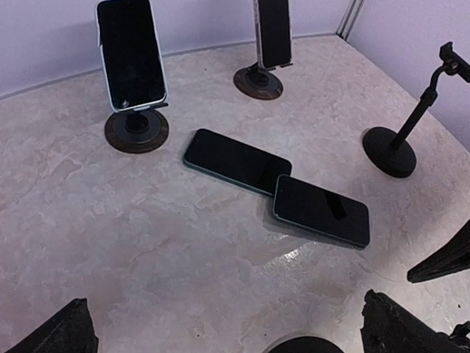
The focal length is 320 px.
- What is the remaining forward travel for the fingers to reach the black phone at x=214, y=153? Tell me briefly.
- The black phone at x=214, y=153: 33.6cm.
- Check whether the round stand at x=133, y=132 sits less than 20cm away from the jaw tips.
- no
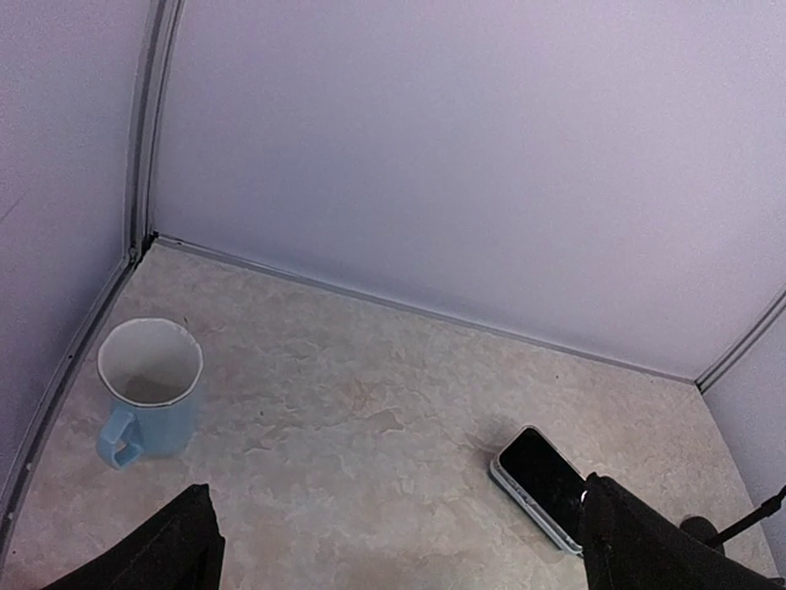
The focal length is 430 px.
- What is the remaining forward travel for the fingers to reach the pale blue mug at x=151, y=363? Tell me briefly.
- The pale blue mug at x=151, y=363: 20.7cm.
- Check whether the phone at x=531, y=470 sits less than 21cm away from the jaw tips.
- no
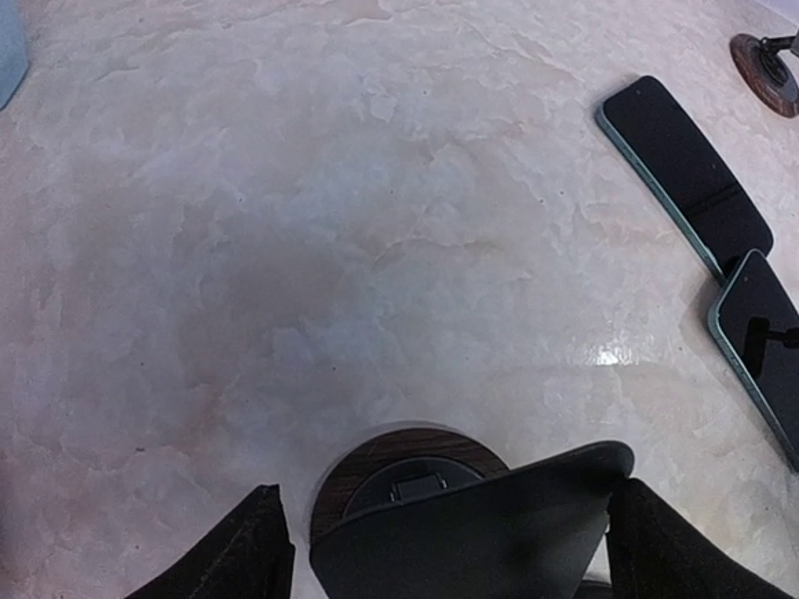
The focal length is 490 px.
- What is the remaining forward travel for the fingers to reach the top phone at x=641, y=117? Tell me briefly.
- The top phone at x=641, y=117: 22.7cm.
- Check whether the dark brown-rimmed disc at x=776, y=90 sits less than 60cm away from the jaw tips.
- yes
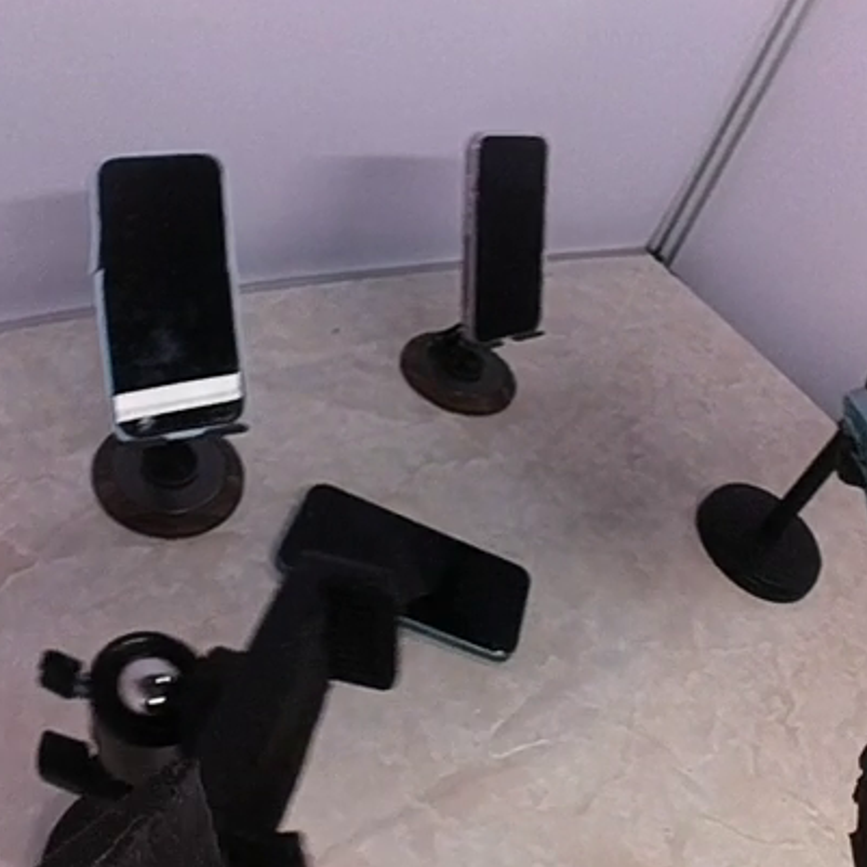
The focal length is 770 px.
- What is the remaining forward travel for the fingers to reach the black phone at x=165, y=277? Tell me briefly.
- The black phone at x=165, y=277: 29.0cm.
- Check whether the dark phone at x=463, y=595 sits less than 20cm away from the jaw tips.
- no
